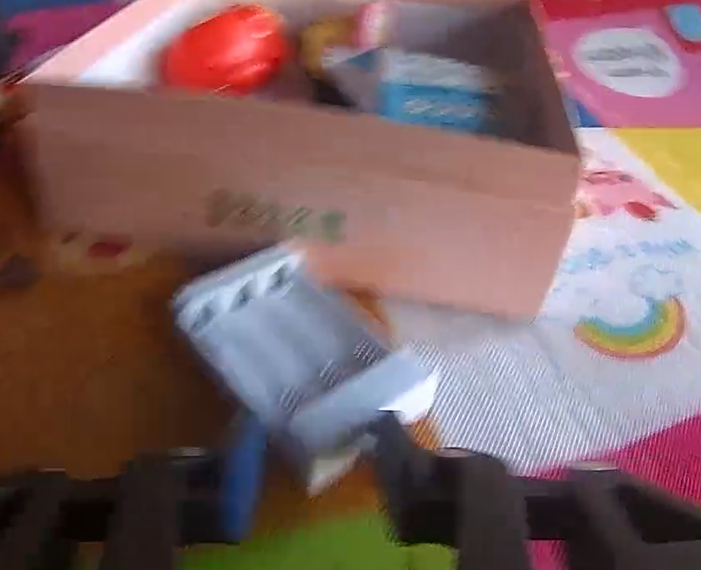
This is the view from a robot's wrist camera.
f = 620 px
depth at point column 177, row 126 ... 195 millimeters.
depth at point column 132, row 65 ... 265 millimeters.
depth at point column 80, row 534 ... 79 millimeters.
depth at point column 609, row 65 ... 402 millimeters.
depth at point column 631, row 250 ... 258 millimeters.
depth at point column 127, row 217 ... 226 millimeters.
